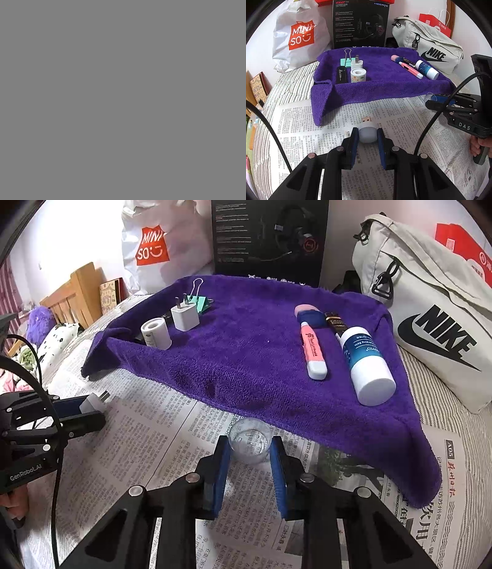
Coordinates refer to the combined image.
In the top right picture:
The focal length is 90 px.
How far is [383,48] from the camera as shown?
0.28 m

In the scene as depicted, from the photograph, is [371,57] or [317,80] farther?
[371,57]

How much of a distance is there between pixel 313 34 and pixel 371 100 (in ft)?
0.84

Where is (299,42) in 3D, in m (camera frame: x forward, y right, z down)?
(0.171, -0.197, -0.188)

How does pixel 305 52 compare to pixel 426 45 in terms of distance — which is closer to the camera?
pixel 305 52

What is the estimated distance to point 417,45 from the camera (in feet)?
0.91

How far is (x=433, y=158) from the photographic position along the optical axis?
0.321 feet

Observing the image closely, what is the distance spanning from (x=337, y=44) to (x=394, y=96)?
29.5cm

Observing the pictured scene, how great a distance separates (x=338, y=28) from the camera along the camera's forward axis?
23.6cm

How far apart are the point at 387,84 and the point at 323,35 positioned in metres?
0.28

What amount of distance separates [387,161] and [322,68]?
8.11 inches

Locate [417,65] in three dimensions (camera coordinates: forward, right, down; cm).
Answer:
(24.1, 15.6, -12.9)

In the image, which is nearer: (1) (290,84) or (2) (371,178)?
(2) (371,178)

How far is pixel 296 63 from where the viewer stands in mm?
228

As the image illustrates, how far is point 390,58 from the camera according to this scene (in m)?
0.29

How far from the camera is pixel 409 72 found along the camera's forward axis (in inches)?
9.53

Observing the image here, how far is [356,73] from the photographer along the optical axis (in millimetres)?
169
